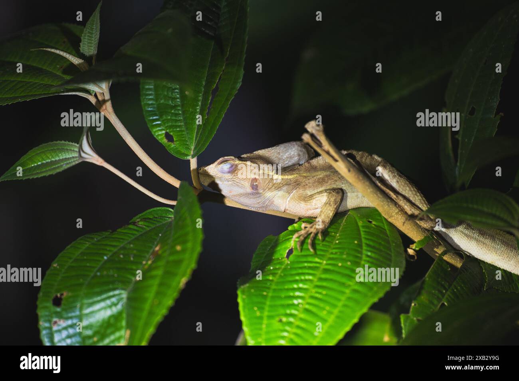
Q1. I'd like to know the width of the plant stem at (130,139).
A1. Approx. 0.4 cm

